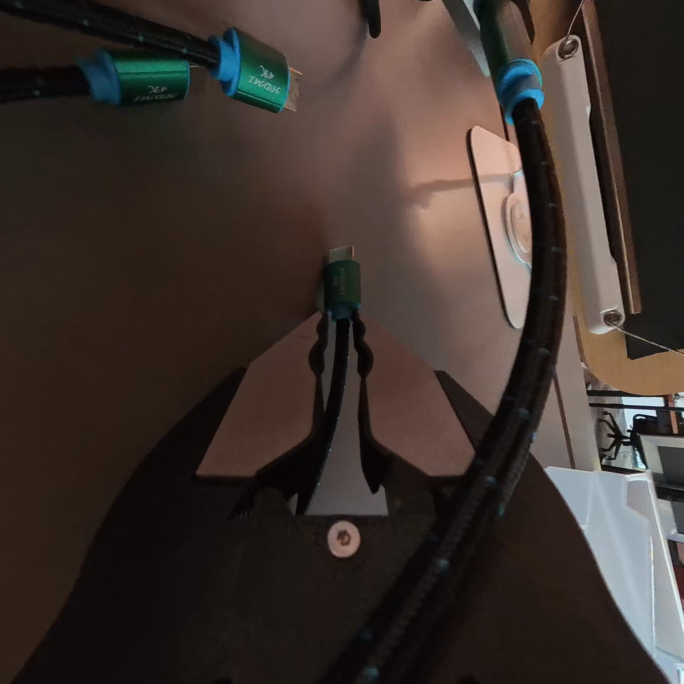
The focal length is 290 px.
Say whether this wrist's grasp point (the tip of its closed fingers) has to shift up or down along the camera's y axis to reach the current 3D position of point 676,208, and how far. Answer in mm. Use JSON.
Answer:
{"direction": "up", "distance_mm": 80}

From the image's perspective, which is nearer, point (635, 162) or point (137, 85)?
point (137, 85)

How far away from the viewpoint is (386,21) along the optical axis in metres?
0.225

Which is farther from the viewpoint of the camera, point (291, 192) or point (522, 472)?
point (291, 192)

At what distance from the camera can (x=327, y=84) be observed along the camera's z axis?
6.94 inches

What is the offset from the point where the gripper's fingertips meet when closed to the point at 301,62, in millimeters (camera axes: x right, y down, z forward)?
(-23, -146, 11)

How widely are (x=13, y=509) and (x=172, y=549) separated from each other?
0.221 feet

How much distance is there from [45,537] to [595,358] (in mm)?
341

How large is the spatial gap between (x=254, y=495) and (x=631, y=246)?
29.5 centimetres

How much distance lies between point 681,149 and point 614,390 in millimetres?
4948

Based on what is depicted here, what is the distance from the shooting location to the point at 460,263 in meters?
0.263

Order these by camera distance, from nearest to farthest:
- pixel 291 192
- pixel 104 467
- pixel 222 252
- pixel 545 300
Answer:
pixel 545 300, pixel 104 467, pixel 222 252, pixel 291 192

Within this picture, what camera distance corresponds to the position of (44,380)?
8.6cm

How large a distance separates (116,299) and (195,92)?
0.098 metres

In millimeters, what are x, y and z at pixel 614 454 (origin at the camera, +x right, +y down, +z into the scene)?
(3598, 1488, 3786)

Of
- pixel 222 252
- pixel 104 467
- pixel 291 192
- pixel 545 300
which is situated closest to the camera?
pixel 545 300

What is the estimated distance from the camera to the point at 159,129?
0.371ft

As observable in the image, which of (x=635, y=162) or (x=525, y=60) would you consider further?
(x=635, y=162)

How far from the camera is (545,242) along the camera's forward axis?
69 mm

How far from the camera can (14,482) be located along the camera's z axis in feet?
0.262

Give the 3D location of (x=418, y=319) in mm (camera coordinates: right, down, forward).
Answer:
(57, -17, 213)

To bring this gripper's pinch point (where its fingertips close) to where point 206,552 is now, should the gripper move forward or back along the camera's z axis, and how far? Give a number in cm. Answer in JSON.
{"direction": "back", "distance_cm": 10.5}

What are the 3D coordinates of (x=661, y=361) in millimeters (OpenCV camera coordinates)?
(248, 15, 223)

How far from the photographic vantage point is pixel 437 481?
6.3 cm

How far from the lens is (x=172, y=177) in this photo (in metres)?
0.115

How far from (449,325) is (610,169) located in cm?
15.3

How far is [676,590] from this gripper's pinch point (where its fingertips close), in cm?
30.4
